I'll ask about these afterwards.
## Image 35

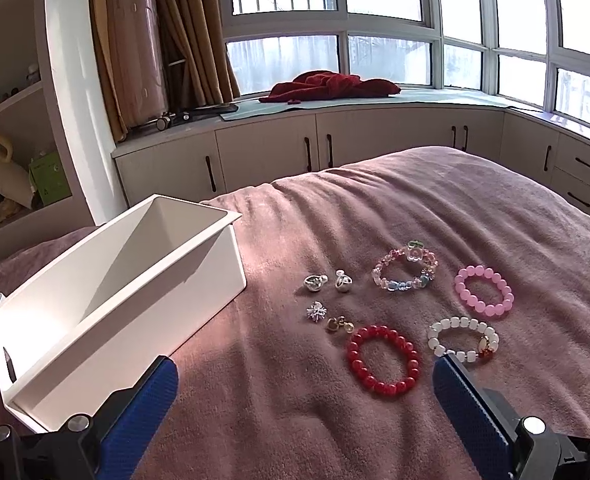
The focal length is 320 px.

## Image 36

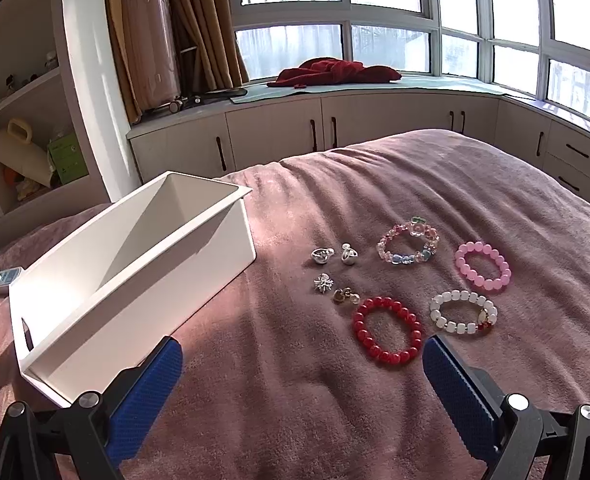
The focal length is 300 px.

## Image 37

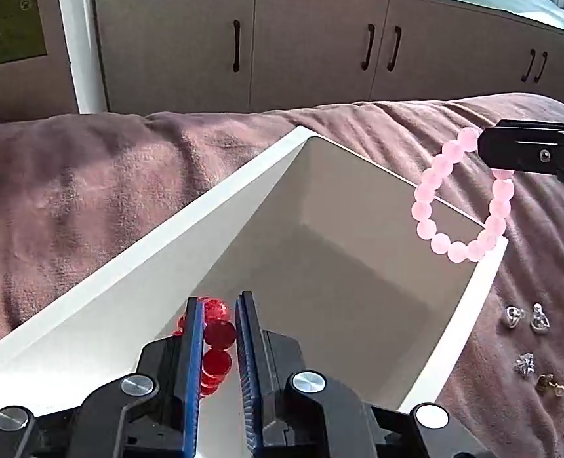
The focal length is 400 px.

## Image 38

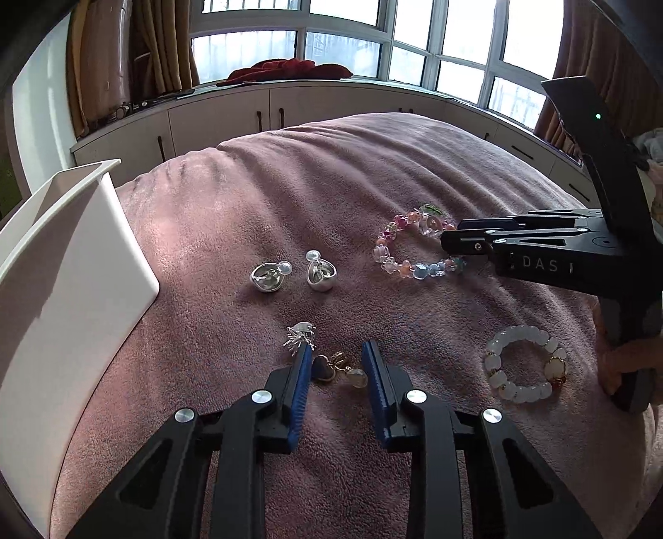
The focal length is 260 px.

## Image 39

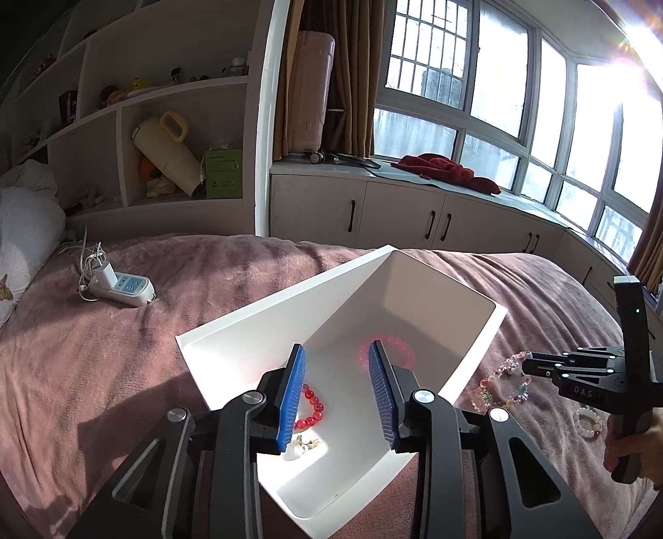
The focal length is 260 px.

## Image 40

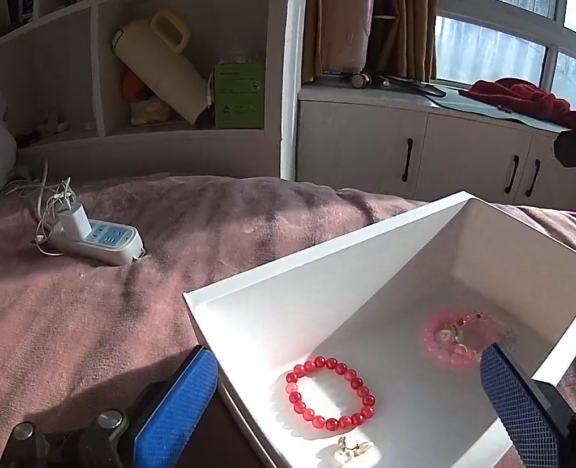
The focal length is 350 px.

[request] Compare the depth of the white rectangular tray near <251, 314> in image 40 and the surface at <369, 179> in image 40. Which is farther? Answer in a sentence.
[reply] Of the two, the white rectangular tray near <251, 314> in image 40 and the surface at <369, 179> in image 40, the farther is the surface at <369, 179> in image 40.
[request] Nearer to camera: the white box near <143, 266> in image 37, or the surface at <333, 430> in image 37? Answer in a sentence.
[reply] Of the two, the white box near <143, 266> in image 37 and the surface at <333, 430> in image 37, the one nearest the camera is the surface at <333, 430> in image 37.
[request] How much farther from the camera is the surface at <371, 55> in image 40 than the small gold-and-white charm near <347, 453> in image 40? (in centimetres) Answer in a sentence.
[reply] How much farther the surface at <371, 55> in image 40 is than the small gold-and-white charm near <347, 453> in image 40 from the camera: 92.9 cm.
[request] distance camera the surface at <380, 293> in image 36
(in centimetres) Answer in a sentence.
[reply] The distance from the camera to the surface at <380, 293> in image 36 is 29.0 cm.
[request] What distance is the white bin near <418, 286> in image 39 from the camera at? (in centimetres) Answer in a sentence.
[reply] The white bin near <418, 286> in image 39 is at a depth of 33.3 cm.
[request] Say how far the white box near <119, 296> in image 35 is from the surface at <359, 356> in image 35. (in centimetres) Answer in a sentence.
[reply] The direct distance between the white box near <119, 296> in image 35 and the surface at <359, 356> in image 35 works out to 21.3 cm.
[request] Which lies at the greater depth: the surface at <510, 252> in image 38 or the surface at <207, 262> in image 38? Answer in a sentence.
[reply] Depth comparison of the surface at <510, 252> in image 38 and the surface at <207, 262> in image 38: the farther is the surface at <207, 262> in image 38.
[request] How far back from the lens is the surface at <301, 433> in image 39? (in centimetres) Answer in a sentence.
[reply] In camera coordinates, the surface at <301, 433> in image 39 has a depth of 22.2 cm.
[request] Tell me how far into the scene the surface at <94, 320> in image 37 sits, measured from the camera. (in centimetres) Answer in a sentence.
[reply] From where the picture was taken, the surface at <94, 320> in image 37 is about 20.5 cm away.
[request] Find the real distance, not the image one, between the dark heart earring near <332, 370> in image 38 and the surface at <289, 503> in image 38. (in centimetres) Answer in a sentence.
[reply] The estimated distance from the surface at <289, 503> in image 38 to the dark heart earring near <332, 370> in image 38 is 6.7 cm.
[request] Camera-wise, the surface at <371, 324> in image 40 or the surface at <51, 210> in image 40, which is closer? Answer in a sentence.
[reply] Of the surface at <371, 324> in image 40 and the surface at <51, 210> in image 40, the lower depth value goes to the surface at <371, 324> in image 40.
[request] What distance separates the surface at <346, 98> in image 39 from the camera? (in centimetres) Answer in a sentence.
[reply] The surface at <346, 98> in image 39 is at a depth of 97.7 cm.
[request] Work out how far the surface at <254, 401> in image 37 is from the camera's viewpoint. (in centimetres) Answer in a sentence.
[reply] The distance between the lens and the surface at <254, 401> in image 37 is 7.7 cm.
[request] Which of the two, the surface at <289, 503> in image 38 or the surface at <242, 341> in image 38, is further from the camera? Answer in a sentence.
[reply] Of the surface at <289, 503> in image 38 and the surface at <242, 341> in image 38, the one farther from the camera is the surface at <242, 341> in image 38.
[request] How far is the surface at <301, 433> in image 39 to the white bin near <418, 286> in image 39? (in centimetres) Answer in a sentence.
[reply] The distance separating the surface at <301, 433> in image 39 and the white bin near <418, 286> in image 39 is roughly 23.5 cm.
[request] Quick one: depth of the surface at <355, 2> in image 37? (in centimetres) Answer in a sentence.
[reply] Relative to the camera, the surface at <355, 2> in image 37 sits at a depth of 86.0 cm.
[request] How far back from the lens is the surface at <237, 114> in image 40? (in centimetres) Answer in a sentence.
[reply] From the lens, the surface at <237, 114> in image 40 is about 59.8 cm away.
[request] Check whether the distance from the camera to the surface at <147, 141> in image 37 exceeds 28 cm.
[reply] yes
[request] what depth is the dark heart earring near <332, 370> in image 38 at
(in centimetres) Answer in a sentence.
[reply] By my estimate, the dark heart earring near <332, 370> in image 38 is 11.8 cm from the camera.
